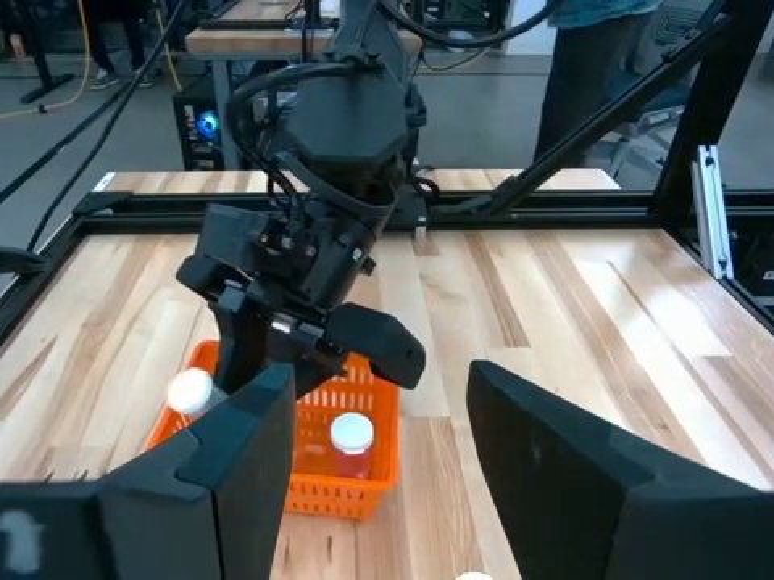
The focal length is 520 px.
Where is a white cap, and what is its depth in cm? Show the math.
Pixel: (352, 432)
Edges: (331, 433), (373, 433)
Size in pixels = 373 − 331 = 42 px
Physical size ≈ 2.6 cm
Depth = focal length × physical size ÷ size in pixels = 520 × 2.6 ÷ 42 = 32.2 cm
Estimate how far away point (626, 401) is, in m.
0.420
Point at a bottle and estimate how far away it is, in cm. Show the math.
Pixel: (194, 393)
Edges: (174, 409), (210, 379)
Size in pixels = √((210 − 174)² + (409 − 379)²) = 47 px
Physical size ≈ 2.6 cm
Depth = focal length × physical size ÷ size in pixels = 520 × 2.6 ÷ 47 = 28.8 cm
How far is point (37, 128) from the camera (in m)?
3.445
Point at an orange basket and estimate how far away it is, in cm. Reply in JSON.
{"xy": [323, 493], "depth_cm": 31.3}
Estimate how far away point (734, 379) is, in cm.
43.8
